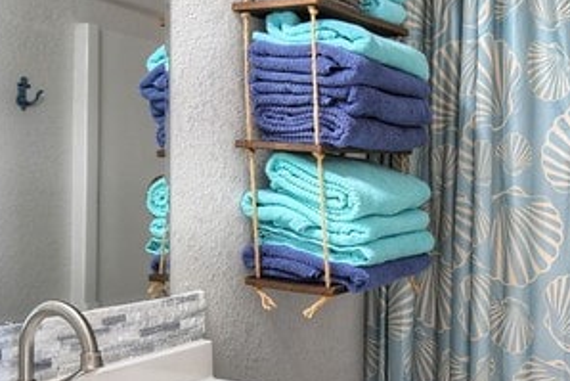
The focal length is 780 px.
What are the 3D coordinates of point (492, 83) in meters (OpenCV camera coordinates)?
(0.46, -0.24, 1.72)

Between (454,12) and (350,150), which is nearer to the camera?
(350,150)

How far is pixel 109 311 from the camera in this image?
3.88 ft

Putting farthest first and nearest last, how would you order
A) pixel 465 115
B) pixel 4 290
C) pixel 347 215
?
1. pixel 465 115
2. pixel 347 215
3. pixel 4 290

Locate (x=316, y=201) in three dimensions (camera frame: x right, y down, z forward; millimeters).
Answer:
(56, 20, 1367)

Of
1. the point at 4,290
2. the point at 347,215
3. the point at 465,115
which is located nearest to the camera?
the point at 4,290

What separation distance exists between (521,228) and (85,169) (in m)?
0.97

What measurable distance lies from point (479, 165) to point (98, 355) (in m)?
1.05

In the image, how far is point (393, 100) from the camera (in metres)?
1.41

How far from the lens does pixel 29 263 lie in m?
1.11

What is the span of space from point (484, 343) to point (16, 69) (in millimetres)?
1154

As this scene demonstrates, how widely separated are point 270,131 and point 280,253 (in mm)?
227

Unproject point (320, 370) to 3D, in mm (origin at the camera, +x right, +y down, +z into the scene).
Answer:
(80, 404, 1739)

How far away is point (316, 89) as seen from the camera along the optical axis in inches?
52.3

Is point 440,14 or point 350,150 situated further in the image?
point 440,14

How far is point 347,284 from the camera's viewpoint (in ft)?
4.36

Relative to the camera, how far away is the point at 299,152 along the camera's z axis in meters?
1.42

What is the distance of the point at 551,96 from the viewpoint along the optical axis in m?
1.65

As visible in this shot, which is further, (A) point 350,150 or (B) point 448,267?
(B) point 448,267

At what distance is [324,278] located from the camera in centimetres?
135

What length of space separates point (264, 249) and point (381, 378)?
2.02ft

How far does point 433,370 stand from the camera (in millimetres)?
1818

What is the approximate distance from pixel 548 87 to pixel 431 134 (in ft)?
0.93
